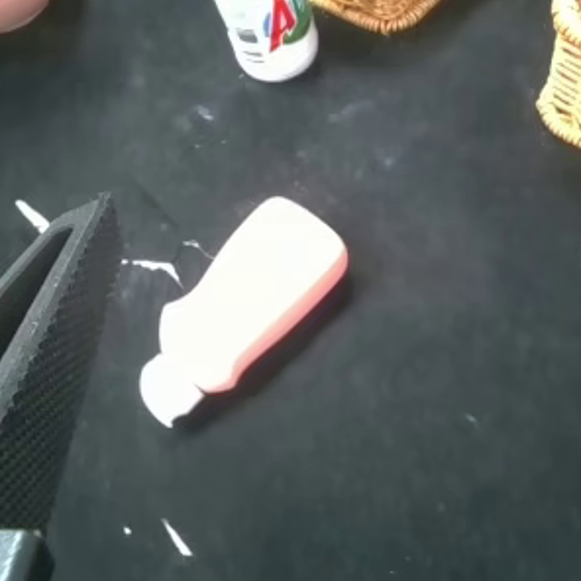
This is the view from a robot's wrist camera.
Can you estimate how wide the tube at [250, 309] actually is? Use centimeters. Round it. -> 5 centimeters.
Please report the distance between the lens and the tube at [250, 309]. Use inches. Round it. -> 11 inches.
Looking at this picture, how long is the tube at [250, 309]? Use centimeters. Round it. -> 12 centimeters.
